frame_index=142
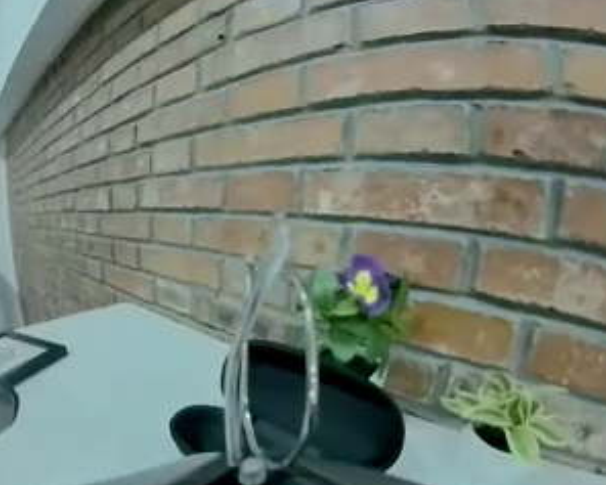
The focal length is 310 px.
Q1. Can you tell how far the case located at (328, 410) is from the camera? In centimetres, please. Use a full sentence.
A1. Relative to the camera, the case located at (328, 410) sits at a depth of 20.9 centimeters.

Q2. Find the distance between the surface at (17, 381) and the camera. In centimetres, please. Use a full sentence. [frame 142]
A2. The range from the camera to the surface at (17, 381) is 23.8 centimeters.

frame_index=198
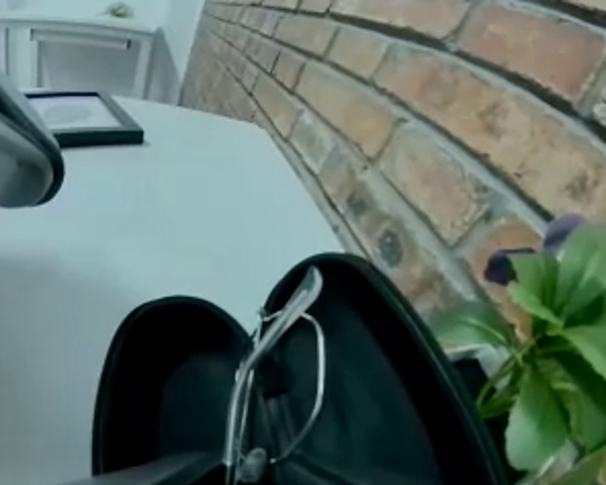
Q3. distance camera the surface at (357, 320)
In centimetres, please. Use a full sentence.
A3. In this image, the depth of the surface at (357, 320) is roughly 12.0 centimeters.

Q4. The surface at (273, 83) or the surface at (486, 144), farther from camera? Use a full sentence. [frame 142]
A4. In terms of distance to the camera, between the surface at (273, 83) and the surface at (486, 144) the larger belongs to the surface at (273, 83).

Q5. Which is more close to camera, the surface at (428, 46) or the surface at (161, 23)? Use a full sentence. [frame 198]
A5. Between the surface at (428, 46) and the surface at (161, 23), the lens is nearest to the surface at (428, 46).

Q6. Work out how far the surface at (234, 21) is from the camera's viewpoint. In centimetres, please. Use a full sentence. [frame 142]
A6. The distance from the camera to the surface at (234, 21) comes out to 38.9 centimeters.

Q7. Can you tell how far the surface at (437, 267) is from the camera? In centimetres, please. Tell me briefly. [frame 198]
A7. The surface at (437, 267) sits 21.6 centimeters from the camera.

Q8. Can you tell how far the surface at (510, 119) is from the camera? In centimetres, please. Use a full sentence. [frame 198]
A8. The photo places the surface at (510, 119) at a depth of 18.2 centimeters.

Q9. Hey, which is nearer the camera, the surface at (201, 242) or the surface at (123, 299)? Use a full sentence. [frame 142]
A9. Comparing how far the surface at (201, 242) and the surface at (123, 299) are from the camera, the nearer is the surface at (201, 242).

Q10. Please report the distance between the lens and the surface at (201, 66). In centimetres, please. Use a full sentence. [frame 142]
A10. Looking through the camera, the surface at (201, 66) is about 42.5 centimeters away.

